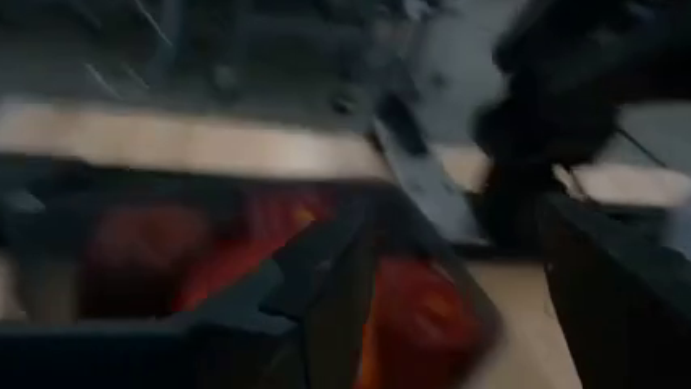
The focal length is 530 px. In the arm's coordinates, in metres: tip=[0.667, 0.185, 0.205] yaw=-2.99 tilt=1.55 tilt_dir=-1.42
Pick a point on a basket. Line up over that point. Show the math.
Basket: at (139, 243)
Going straight down, the gripper lands: below the picture
Offset right in the picture ≈ -0.109 m
Offset up in the picture ≈ 0.086 m
Picture right, in the arm's axes = (cos(yaw), sin(yaw)) = (cos(-2.99), sin(-2.99)) = (-0.989, -0.151)
Picture up, in the arm's axes = (-sin(yaw), cos(yaw)) = (0.151, -0.989)
Move = offset right * picture right + offset up * picture up = -0.109 * (-0.989, -0.151) + 0.086 * (0.151, -0.989) = (0.121, -0.069) m
Goal = tip + move = (0.667, 0.185) + (0.121, -0.069) = (0.788, 0.116) m
Length of the move = sqrt(0.121^2 + (-0.069)^2) = 0.139 m
Lined up before the move (within 0.02 m)? 0.139 >= 0.02, so no
